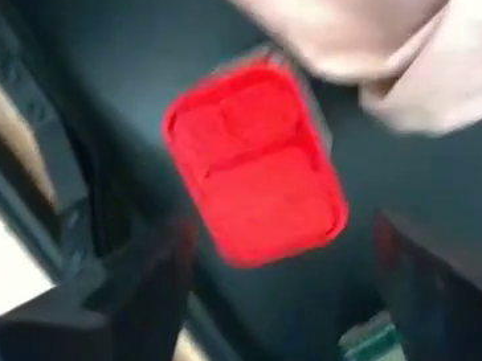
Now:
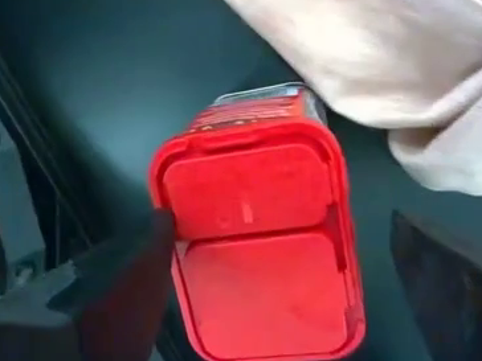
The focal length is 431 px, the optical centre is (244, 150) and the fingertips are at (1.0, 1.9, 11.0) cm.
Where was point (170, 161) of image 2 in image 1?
[177, 115]
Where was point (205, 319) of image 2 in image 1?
[225, 226]
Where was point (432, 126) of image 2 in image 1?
[390, 76]
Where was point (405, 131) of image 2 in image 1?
[370, 83]
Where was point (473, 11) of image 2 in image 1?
out of view
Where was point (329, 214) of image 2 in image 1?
[299, 130]
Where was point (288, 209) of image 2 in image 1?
[268, 131]
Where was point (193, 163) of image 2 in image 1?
[195, 112]
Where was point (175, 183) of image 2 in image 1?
[183, 130]
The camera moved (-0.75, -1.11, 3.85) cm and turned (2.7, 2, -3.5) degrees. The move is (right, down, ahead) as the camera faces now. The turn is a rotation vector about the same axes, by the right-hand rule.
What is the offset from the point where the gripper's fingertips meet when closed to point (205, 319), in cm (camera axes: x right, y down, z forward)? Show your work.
Match in image 1: (225, 226)
Lens distortion: small
With the camera's turn undone = (225, 226) rotated by (-2.7, -2, 3.5) degrees = (204, 246)
Disparity in y = 246 - 319 = -73 px
Pixels from centre = 246 - 150 = 96 px
Depth = (focal length · move down - pixels from centre · move ahead) / disparity = (431 · (-1.11) - 96 · 3.85) / (-73) = (-478.41 - 369.6) / (-73) = -848.01 / (-73) = 11.6 cm
Right of the camera = (x - centre x) · depth / focal length = (205 - 244) · 11.6 / 431 = -1.0 cm
Down from the camera = (y - centre y) · depth / focal length = (319 - 150) · 11.6 / 431 = 4.5 cm
Offset = (right, down, depth) - fingertips = (-1.0, 4.5, 11.6) - (1.0, 1.9, 11.0) = (-2.0, 2.6, 0.6) cm
Would the fingertips close on that exact spot? no
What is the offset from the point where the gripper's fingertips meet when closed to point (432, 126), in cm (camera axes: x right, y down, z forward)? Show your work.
Match in image 1: (390, 76)
Lens distortion: small
With the camera's turn undone = (390, 76) rotated by (-2.7, -2, 3.5) degrees = (376, 106)
Disparity in x = 376 - 432 = -56 px
Pixels from centre = 376 - 244 = 132 px
Depth = (focal length · move right - pixels from centre · move ahead) / disparity = (431 · (-0.75) - 132 · 3.85) / (-56) = (-323.25 - 508.2) / (-56) = -831.45 / (-56) = 14.8 cm
Right of the camera = (x - centre x) · depth / focal length = (432 - 244) · 14.8 / 431 = 6.5 cm
Down from the camera = (y - centre y) · depth / focal length = (126 - 150) · 14.8 / 431 = -0.8 cm
Offset = (right, down, depth) - fingertips = (6.5, -0.8, 14.8) - (1.0, 1.9, 11.0) = (5.5, -2.7, 3.8) cm
Would the fingertips close on that exact spot? no
